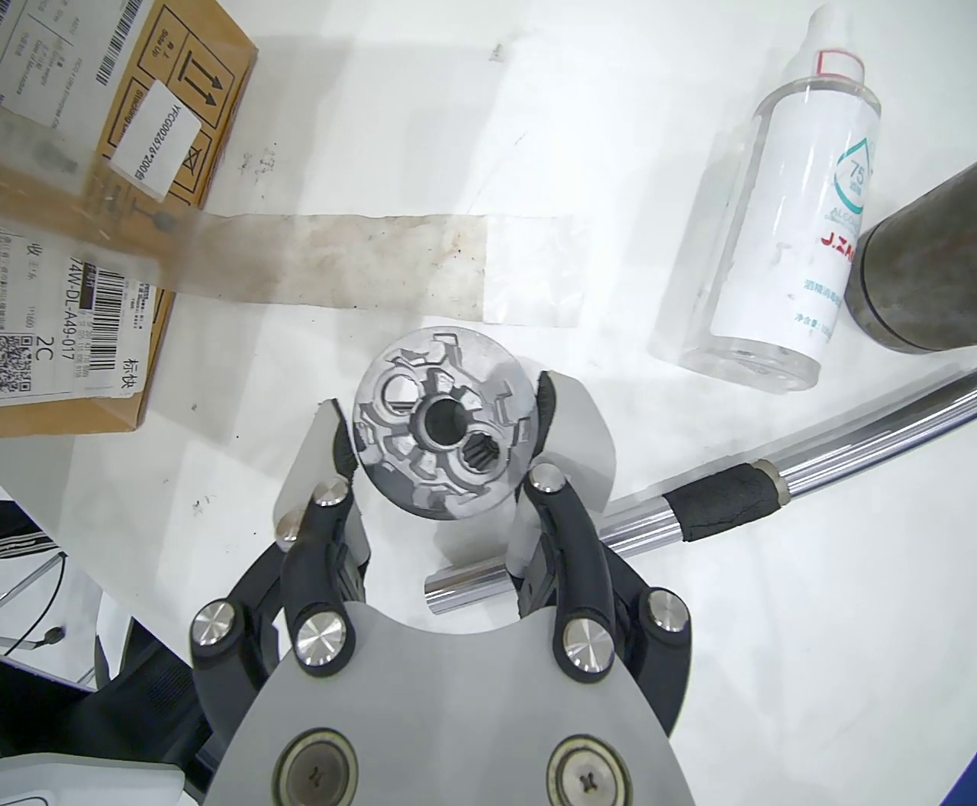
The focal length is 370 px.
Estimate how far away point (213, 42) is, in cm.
17.1
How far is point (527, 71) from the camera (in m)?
0.162
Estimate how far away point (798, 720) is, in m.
0.125
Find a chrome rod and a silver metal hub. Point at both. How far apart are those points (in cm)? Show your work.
Chrome rod: pixel (822, 460), depth ≈ 12.0 cm
Silver metal hub: pixel (446, 423), depth ≈ 10.9 cm
Offset in the image plane ≈ 13.4 cm
Depth offset = 12.0 - 10.9 = 1.1 cm
Total distance = √(offset in the image plane² + depth offset²) = √(13.4² + 1.1²) = 13.4 cm
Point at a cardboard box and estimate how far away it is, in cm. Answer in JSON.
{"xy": [188, 46], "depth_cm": 16.2}
